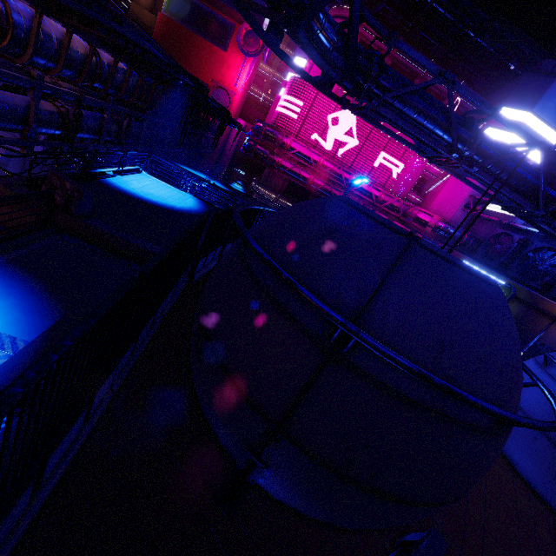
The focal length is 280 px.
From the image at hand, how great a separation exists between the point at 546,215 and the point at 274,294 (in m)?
14.7

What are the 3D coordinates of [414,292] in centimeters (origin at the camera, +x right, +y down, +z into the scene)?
(206, 22, 420)

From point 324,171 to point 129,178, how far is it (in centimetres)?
3028

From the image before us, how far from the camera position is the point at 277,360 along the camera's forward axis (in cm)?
426

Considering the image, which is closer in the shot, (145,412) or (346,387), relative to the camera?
(346,387)

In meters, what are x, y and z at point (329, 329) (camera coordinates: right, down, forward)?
(0.76, 0.76, 4.10)

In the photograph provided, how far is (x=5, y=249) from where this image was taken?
23.8ft

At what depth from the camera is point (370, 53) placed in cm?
1071

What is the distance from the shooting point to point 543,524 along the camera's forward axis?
8000 millimetres

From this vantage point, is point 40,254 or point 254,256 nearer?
point 254,256

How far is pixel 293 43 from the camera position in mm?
57969

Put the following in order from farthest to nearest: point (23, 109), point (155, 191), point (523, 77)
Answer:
point (523, 77)
point (155, 191)
point (23, 109)

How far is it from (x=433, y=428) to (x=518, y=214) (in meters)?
15.6

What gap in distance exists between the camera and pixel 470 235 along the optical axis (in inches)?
1318

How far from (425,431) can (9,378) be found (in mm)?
6186

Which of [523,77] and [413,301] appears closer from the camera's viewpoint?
[413,301]

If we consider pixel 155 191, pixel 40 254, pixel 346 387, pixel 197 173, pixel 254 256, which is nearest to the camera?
pixel 346 387

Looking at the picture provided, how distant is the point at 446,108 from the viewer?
11.6 metres

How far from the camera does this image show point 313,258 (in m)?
4.64

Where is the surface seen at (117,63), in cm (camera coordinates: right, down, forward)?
(-791, -1057, 1373)

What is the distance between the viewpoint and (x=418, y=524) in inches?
239

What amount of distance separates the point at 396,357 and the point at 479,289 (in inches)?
92.4

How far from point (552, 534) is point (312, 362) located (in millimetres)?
10104
